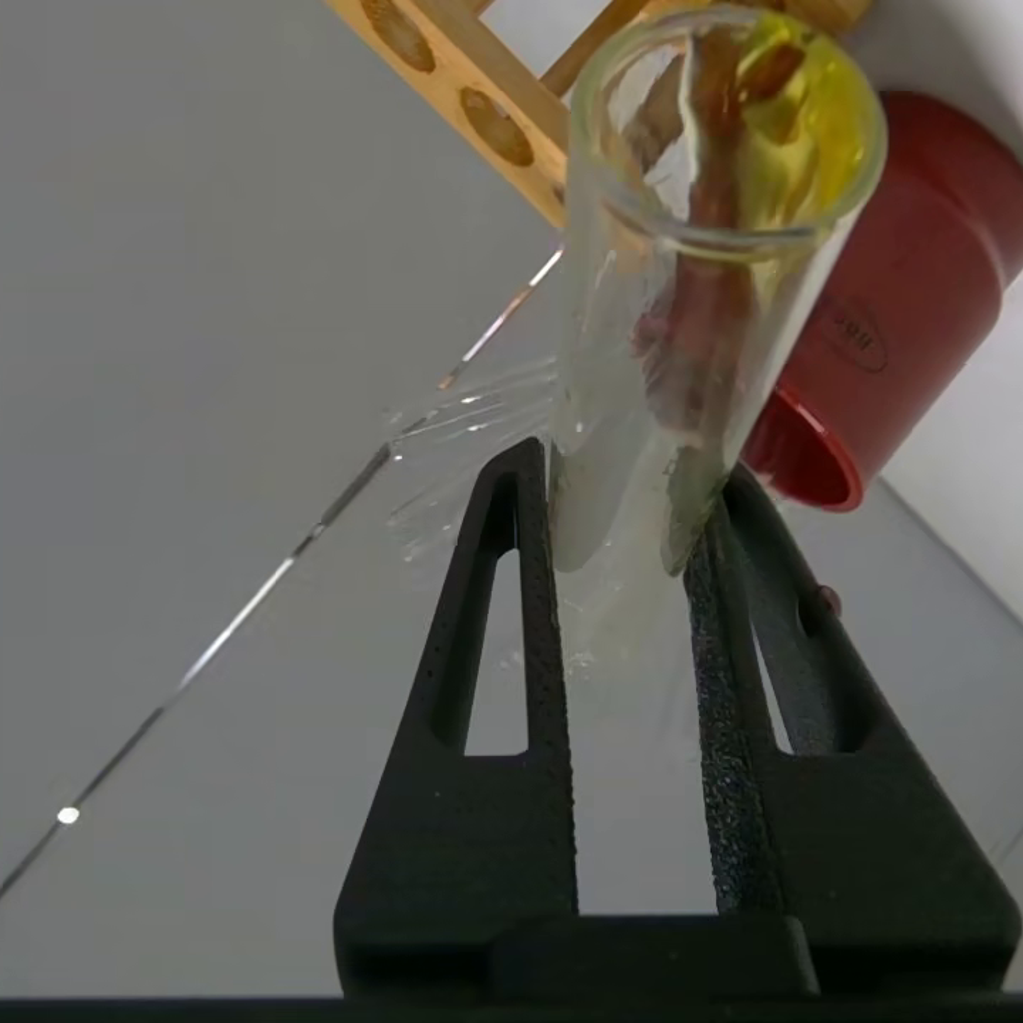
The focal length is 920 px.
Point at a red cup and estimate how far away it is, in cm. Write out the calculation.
Position in the image: (942, 239)
Endpoints: (827, 507), (978, 124)
Apparent size = sqrt((978 - 827)**2 + (507 - 124)**2) = 412 px
Physical size ~ 10.5 cm
Depth = focal length * physical size / apparent size = 920 * 10.5 / 412 = 23.4 cm
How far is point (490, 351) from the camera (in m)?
0.425
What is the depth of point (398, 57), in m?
0.217
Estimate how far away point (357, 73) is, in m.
0.399
